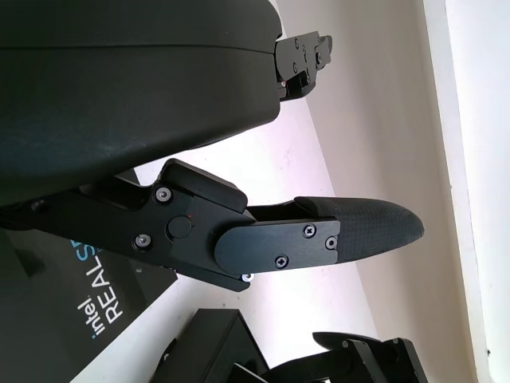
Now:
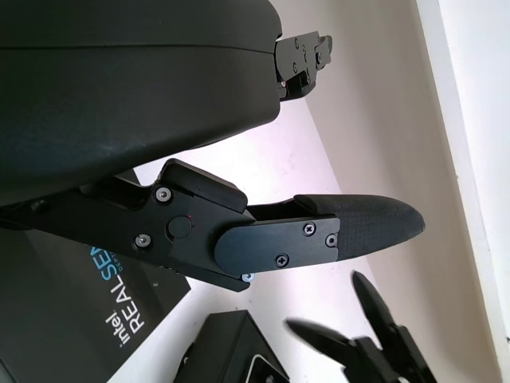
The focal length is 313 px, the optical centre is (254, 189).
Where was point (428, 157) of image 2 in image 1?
[423, 164]
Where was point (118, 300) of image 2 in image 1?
[94, 284]
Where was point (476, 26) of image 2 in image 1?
[481, 34]
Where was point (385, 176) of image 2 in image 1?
[378, 181]
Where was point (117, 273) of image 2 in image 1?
[95, 253]
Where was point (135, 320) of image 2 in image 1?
[113, 308]
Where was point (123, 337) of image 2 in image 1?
[96, 327]
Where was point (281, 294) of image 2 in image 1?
[269, 292]
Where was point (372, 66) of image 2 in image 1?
[373, 68]
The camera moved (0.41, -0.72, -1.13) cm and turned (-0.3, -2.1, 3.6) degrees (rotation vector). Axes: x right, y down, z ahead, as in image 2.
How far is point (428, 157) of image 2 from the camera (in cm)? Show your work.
Same point in image 1: (423, 164)
Lens distortion: small
Without the rotation = (423, 164) rotated by (0.3, 2.1, -3.6) degrees = (436, 151)
Parallax in x = 436 - 428 = 8 px, too small to triangulate
Depth ≈ 40.4 cm
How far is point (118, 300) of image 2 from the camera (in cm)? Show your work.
Same point in image 1: (94, 284)
Lens distortion: small
Without the rotation = (94, 284) rotated by (0.3, 2.1, -3.6) degrees = (115, 290)
Parallax in y = 290 - 300 = -10 px
Pixels from centre = 290 - 189 = 101 px
Depth = (focal length * move down - pixels from centre * move ahead) / parallax = (313 * (-0.72) - 101 * (-1.13)) / (-10) = (-225.36 - (-114.13)) / (-10) = -111.23 / (-10) = 11.1 cm
